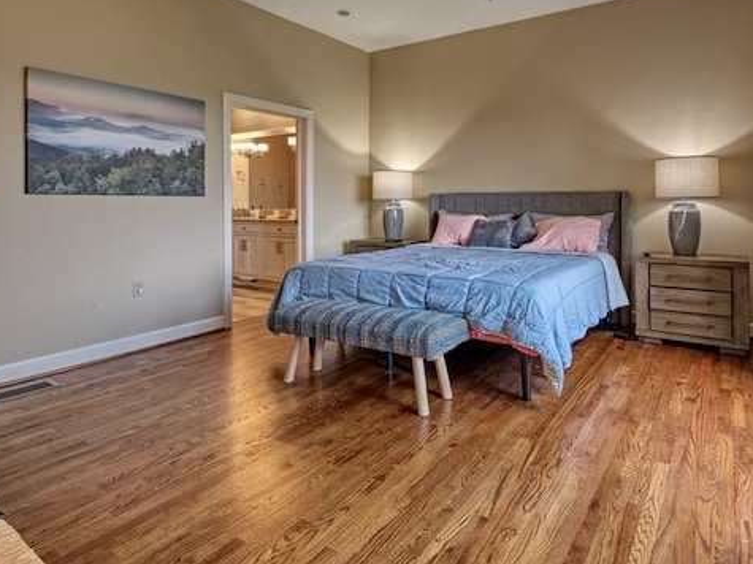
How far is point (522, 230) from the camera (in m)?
4.53
